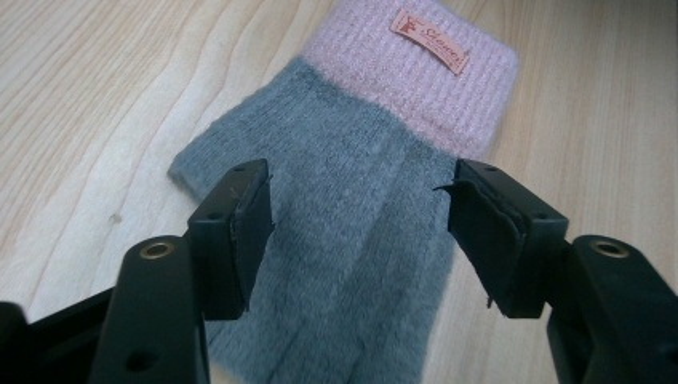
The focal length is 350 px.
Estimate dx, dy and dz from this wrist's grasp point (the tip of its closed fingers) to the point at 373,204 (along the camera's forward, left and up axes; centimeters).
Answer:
(1.2, -0.2, -0.2)

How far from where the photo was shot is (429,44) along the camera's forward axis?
131 millimetres

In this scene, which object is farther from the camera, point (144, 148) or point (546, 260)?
point (144, 148)

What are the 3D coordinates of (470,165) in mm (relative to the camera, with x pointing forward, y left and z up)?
(96, -36, 7)

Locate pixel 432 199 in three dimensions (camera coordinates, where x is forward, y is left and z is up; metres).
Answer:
(0.125, -0.033, -0.002)

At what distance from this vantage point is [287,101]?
134mm

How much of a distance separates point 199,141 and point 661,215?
0.217 meters

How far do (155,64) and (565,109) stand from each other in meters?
0.206

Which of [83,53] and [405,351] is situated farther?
[83,53]

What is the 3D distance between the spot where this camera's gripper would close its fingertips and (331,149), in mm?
26

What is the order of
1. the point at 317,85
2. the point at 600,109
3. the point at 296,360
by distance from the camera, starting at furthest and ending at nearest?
the point at 600,109 > the point at 317,85 > the point at 296,360

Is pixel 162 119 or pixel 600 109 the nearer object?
pixel 162 119

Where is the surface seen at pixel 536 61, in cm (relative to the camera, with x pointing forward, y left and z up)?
(19.3, -11.1, 7.3)

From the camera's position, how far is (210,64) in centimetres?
16.1

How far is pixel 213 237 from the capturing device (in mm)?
71

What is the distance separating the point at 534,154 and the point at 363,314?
119mm

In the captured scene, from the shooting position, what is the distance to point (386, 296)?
0.120 metres

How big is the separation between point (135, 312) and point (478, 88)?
0.436 ft

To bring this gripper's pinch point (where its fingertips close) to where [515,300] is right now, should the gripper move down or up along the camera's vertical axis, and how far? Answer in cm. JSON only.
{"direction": "down", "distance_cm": 2.2}

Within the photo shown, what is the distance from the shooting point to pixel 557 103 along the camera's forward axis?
185 mm

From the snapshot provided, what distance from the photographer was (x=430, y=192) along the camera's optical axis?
0.126 meters

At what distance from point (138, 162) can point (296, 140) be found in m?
0.067

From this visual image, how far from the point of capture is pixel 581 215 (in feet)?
0.534

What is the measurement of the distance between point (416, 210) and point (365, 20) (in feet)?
0.246

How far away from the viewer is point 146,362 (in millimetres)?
47

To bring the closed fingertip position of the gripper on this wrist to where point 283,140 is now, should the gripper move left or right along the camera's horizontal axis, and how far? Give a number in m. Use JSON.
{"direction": "left", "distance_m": 0.030}

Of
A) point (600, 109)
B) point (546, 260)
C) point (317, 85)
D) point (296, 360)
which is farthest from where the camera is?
point (600, 109)
